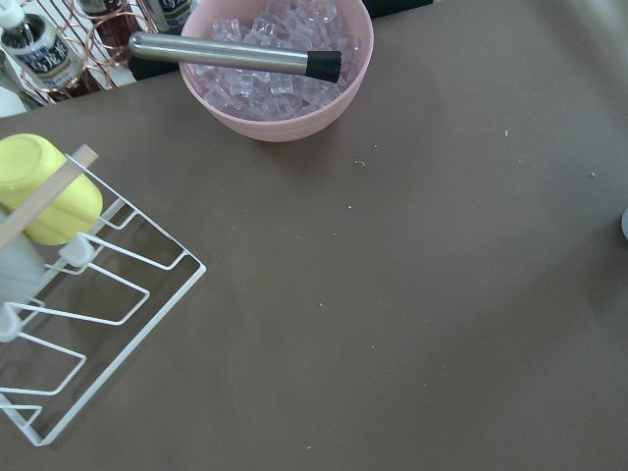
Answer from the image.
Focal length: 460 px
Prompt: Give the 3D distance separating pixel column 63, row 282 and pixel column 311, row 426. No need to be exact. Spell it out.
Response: Thirty centimetres.

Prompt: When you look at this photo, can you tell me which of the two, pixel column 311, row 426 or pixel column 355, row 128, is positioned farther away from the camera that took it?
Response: Pixel column 355, row 128.

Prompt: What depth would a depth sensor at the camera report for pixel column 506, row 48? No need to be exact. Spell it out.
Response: Fifty-four centimetres.

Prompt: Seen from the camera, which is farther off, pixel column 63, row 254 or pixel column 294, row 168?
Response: Pixel column 294, row 168.

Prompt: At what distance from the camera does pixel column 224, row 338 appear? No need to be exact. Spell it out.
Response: Forty-six centimetres.

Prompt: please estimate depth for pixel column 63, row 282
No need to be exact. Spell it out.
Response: Forty-nine centimetres.

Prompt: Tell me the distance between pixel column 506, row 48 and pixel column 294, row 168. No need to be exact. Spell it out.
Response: Twenty-nine centimetres.

